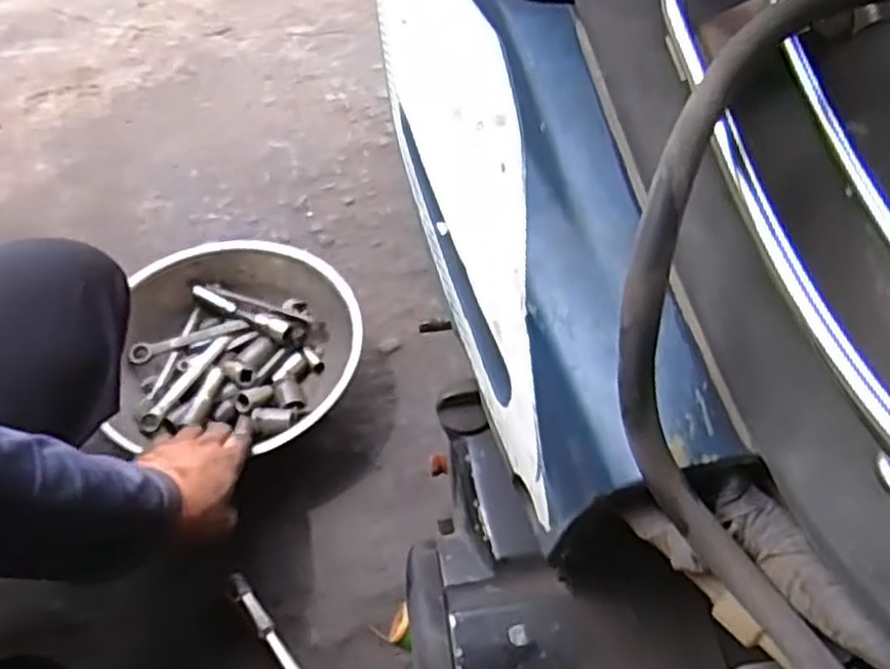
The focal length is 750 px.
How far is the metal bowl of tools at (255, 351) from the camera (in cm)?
77.4
